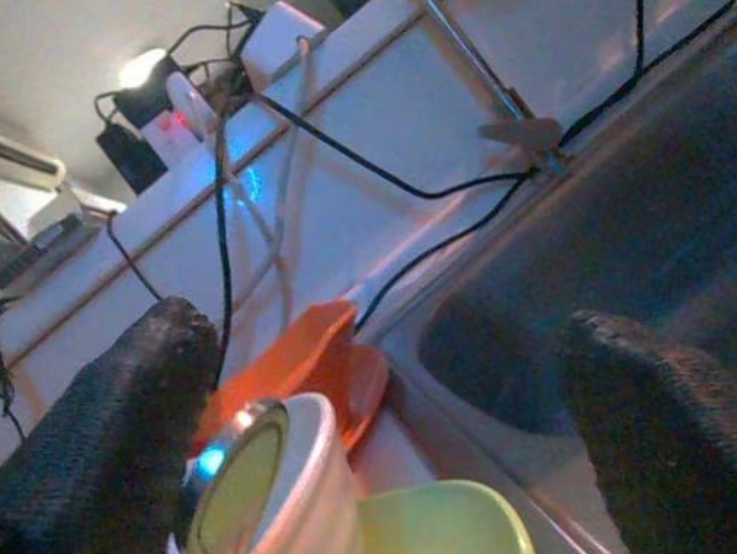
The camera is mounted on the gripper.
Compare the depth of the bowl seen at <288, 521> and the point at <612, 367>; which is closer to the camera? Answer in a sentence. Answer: Between the bowl seen at <288, 521> and the point at <612, 367>, the one closer to the camera is the point at <612, 367>.
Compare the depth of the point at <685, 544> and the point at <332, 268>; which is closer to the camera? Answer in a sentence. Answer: Between the point at <685, 544> and the point at <332, 268>, the one closer to the camera is the point at <685, 544>.
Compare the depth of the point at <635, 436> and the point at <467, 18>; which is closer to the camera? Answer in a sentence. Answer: Between the point at <635, 436> and the point at <467, 18>, the one closer to the camera is the point at <635, 436>.
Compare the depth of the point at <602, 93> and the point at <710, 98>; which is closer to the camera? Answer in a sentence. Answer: Between the point at <602, 93> and the point at <710, 98>, the one closer to the camera is the point at <710, 98>.
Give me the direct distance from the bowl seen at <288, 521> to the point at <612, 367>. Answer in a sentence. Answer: The direct distance between the bowl seen at <288, 521> and the point at <612, 367> works out to 9.3 cm.
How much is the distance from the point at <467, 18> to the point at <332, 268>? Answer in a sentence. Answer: The estimated distance from the point at <332, 268> to the point at <467, 18> is 27.7 cm.
